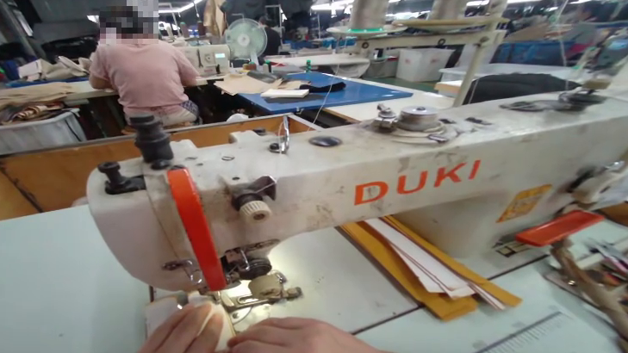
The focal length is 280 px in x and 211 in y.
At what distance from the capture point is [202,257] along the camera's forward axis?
11.7cm

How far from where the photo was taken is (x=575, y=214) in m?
0.359

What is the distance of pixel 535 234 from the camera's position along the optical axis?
0.324 m

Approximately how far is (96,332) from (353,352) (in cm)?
23.9

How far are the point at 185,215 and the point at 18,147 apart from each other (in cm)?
141.5

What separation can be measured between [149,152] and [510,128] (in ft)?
0.840

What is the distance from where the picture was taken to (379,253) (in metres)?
0.335

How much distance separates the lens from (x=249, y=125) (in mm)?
1016

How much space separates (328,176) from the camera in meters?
0.170

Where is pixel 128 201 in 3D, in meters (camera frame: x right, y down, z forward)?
(-0.092, 0.016, 0.125)

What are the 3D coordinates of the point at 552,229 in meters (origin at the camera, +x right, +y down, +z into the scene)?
(0.246, 0.076, 0.333)

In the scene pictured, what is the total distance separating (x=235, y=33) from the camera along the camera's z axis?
2150 mm

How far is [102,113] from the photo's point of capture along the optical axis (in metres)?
1.768

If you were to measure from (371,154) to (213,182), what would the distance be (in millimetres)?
101

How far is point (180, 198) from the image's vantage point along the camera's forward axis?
10.0 centimetres

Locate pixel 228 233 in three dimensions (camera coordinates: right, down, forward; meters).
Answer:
(-0.051, 0.045, 0.157)

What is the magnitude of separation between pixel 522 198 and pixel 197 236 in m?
0.307
